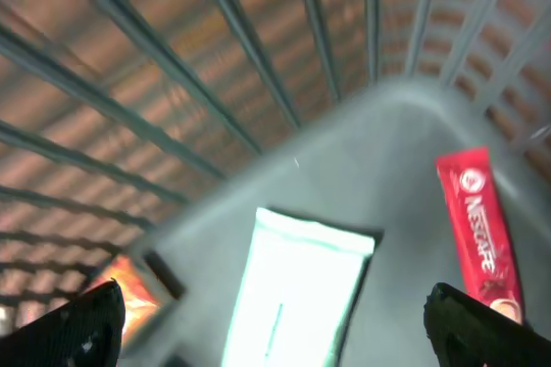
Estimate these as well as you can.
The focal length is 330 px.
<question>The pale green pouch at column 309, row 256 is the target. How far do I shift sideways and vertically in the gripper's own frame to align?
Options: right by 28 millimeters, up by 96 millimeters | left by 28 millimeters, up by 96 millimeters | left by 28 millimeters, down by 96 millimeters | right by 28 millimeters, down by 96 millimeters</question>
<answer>right by 28 millimeters, down by 96 millimeters</answer>
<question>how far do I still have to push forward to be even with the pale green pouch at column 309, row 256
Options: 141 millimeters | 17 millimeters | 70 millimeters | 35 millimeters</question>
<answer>141 millimeters</answer>
